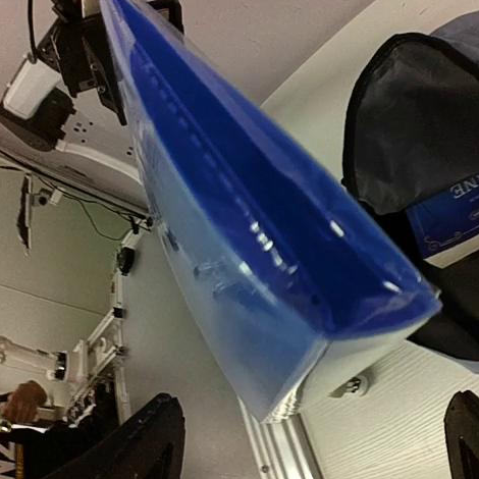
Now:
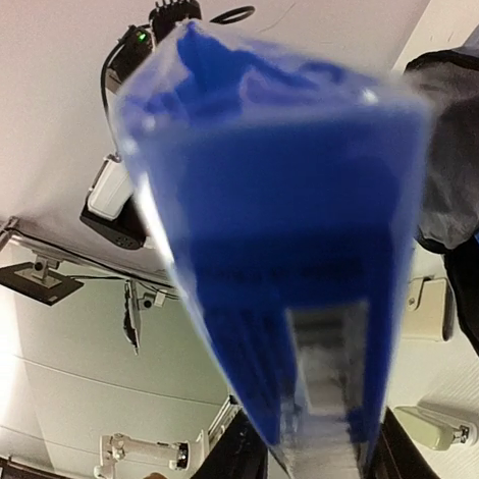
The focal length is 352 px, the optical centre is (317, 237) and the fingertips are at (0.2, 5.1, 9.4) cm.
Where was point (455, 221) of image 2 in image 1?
[393, 192]
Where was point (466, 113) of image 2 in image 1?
[432, 98]
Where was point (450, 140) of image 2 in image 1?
[409, 117]
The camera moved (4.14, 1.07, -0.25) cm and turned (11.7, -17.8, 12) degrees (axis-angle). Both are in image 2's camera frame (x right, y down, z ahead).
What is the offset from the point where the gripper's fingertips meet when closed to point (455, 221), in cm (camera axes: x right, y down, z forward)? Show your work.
Match in image 1: (393, 192)
Lens distortion: too large to triangulate
Depth by eye ≈ 28.7 cm
Right of the camera ≈ 11.8 cm
Down from the camera ≈ -1.3 cm
Offset = (right, down, depth) - fingertips = (11.8, -1.3, 28.7) - (0.2, 5.1, 9.4) = (11.6, -6.4, 19.3) cm
Would closing now pinch that exact spot? no
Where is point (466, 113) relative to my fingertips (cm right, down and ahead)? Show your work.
Match in image 1: (432, 98)
Lens distortion: too large to triangulate
Depth by eye ≈ 26.9 cm
Right of the camera ≈ 12.7 cm
Down from the camera ≈ -10.5 cm
Offset = (right, down, depth) - fingertips = (12.7, -10.5, 26.9) - (0.2, 5.1, 9.4) = (12.5, -15.6, 17.5) cm
Would closing now pinch that exact spot? no
